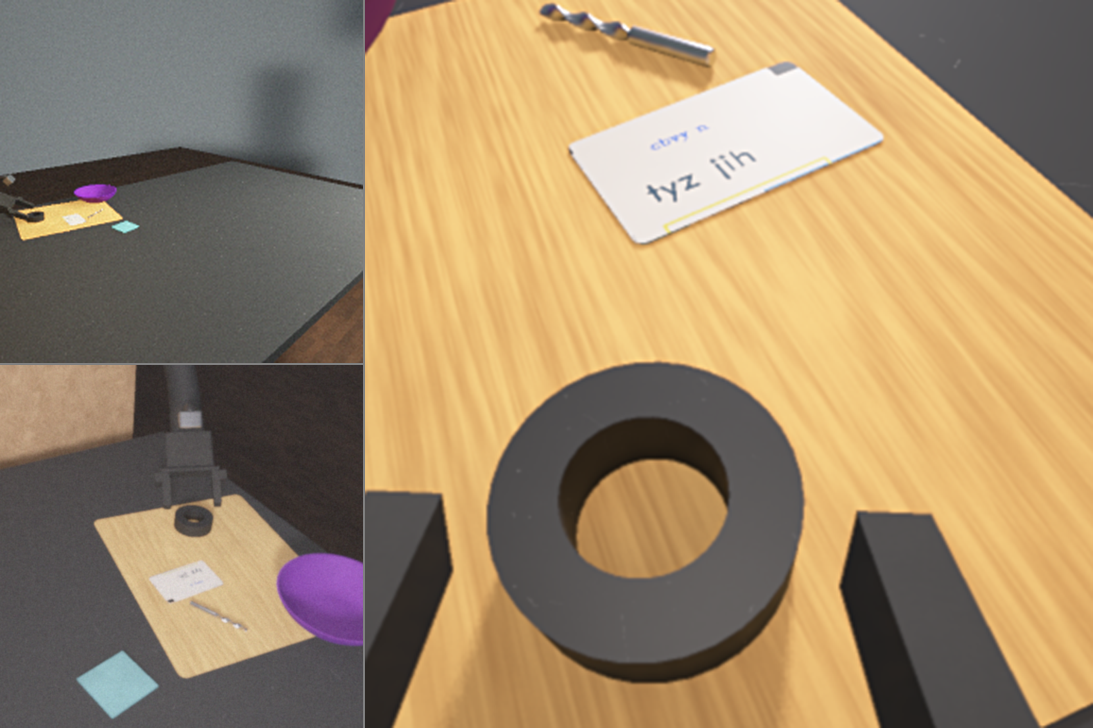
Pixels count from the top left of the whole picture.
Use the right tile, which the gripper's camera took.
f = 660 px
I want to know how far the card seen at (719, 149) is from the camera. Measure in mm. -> 207 mm
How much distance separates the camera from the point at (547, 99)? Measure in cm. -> 22.6 cm
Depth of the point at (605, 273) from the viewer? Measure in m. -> 0.178 m
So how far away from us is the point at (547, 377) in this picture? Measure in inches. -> 6.2 in
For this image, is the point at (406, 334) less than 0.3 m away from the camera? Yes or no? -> yes
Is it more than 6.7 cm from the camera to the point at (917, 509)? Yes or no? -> yes
